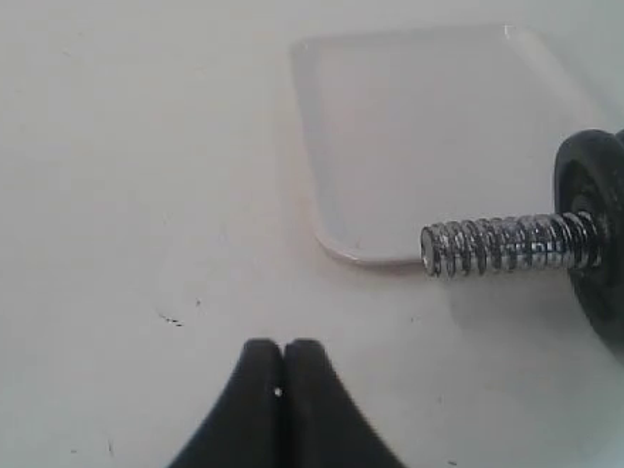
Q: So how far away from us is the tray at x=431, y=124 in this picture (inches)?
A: 18.1 inches
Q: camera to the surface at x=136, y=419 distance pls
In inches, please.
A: 11.3 inches
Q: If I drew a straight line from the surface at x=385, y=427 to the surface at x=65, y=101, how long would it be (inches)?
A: 13.0 inches
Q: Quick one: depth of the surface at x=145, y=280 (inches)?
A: 13.7 inches
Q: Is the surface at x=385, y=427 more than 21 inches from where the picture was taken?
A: no
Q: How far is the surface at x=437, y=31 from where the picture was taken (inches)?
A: 21.9 inches
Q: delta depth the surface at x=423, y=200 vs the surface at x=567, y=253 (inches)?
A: 3.7 inches
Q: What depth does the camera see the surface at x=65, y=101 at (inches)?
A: 19.0 inches
